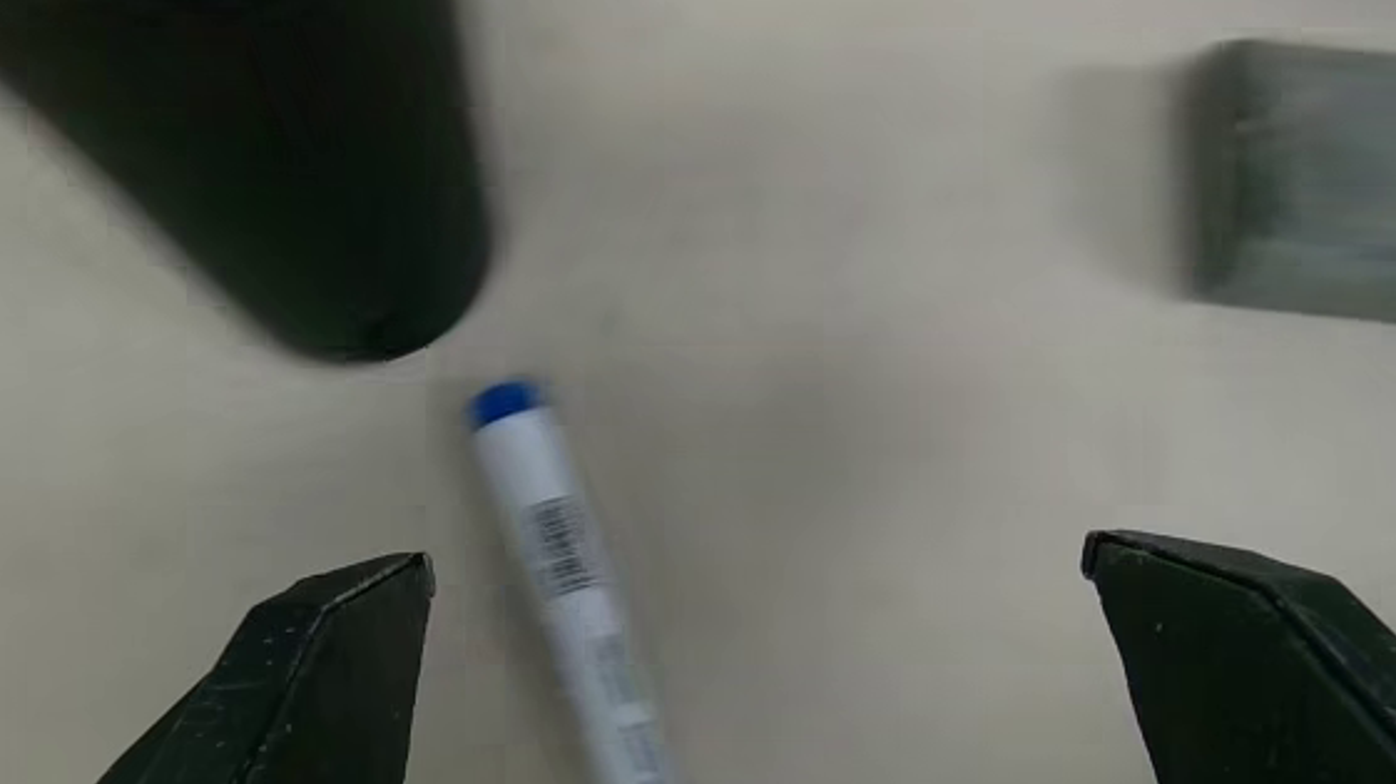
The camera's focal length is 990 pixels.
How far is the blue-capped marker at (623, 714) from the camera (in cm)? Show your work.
Actual span ≈ 1.3 cm
Endpoints: (584, 728), (650, 705)
Span in pixels = √((650 - 584)² + (728 - 705)²) = 70 px
Depth = focal length × actual span / span in pixels = 990 × 1.3 / 70 = 18.4 cm
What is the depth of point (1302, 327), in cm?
20.5
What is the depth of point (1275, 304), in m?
0.204
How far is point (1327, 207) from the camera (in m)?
0.198
